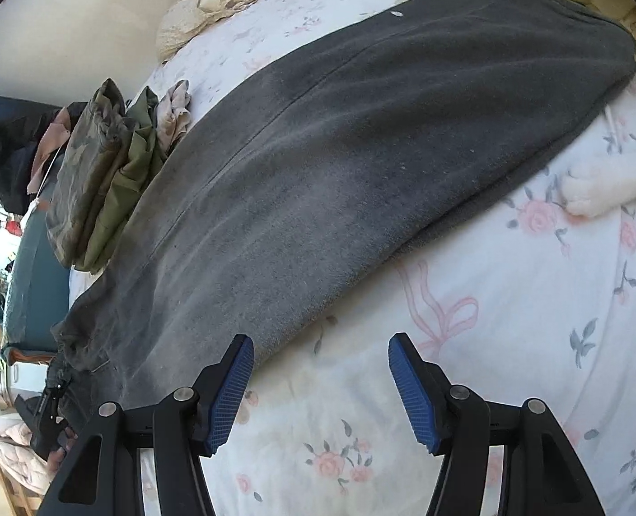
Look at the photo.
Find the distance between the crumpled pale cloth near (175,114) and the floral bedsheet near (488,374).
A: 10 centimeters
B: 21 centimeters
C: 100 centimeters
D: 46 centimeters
D: 46 centimeters

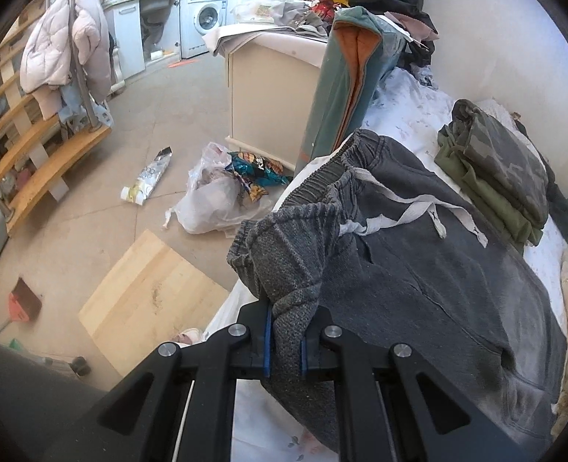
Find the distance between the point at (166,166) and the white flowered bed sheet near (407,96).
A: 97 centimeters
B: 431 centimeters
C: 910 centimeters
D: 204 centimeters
A: 97 centimeters

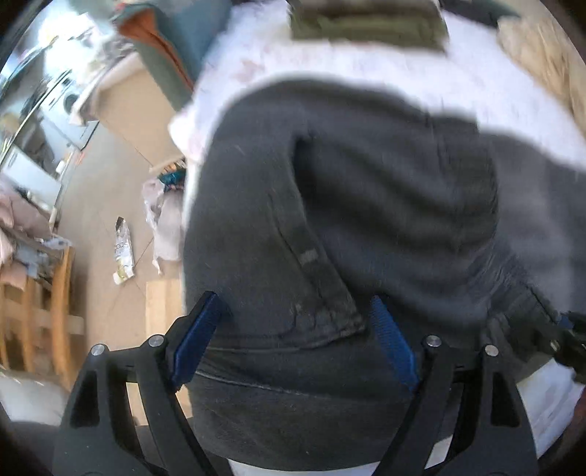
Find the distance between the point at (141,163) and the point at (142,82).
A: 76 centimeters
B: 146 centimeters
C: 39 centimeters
A: 76 centimeters

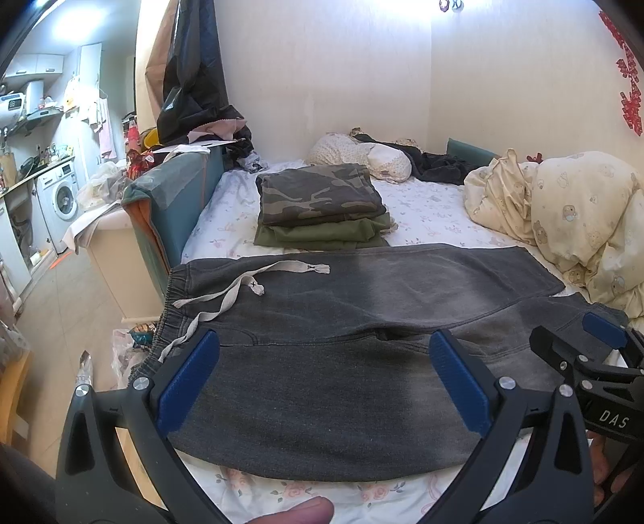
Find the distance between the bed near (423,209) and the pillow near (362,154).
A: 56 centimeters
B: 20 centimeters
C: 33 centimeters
A: 56 centimeters

